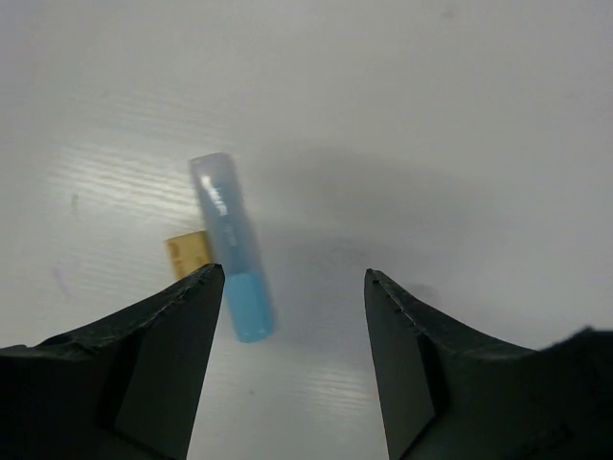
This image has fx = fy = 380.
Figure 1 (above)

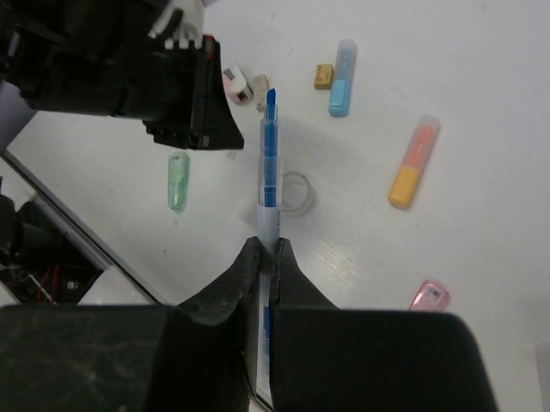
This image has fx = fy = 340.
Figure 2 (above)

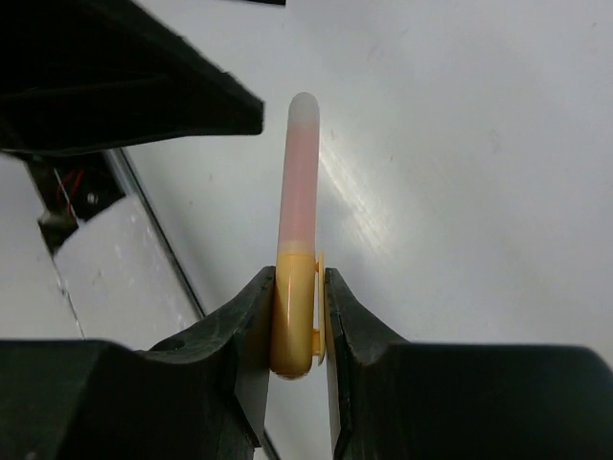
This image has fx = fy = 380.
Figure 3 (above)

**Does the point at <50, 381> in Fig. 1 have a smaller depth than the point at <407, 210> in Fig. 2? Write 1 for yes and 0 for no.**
1

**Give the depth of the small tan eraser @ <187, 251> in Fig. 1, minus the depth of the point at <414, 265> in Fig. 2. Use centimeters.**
-13.1

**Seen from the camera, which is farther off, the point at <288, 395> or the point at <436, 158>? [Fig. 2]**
point at <436, 158>

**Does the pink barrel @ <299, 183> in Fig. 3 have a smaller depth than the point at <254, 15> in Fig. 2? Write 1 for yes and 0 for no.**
1

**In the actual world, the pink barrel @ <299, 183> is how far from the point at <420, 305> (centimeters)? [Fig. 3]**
29.9

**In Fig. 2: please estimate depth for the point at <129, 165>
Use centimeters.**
50.5

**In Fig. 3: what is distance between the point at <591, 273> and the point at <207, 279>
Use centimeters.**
41.7

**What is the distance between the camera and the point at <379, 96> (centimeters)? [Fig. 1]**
24.3

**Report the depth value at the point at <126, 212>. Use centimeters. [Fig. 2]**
47.8

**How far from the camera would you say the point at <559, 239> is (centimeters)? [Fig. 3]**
38.8

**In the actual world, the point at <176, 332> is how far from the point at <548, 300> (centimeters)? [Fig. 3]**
41.2

